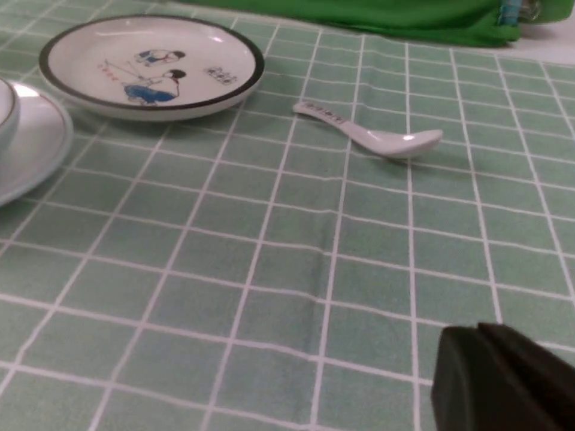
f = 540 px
distance from the spot at 9,337 to the spot at 483,75, in cm? Round it. Answer in JSON.

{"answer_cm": 49}

Depth order question: does the spot at 92,241 come after the spot at 483,75 going away from the camera? Answer in JSON.

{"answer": false}

Check which of the spot at 256,62 and the spot at 9,337 is farther from the camera. Answer in JSON.

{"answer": "spot at 256,62"}

please estimate depth for the spot at 487,303
Measure in cm. Round it. Answer in JSON.

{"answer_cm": 32}

How far off is the spot at 370,357 from whoever took this picture, in cm? Round it. Answer in JSON.

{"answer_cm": 28}

In this picture, how far from the camera is the spot at 19,278, in cm? Round it. Answer in JSON.

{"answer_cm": 30}

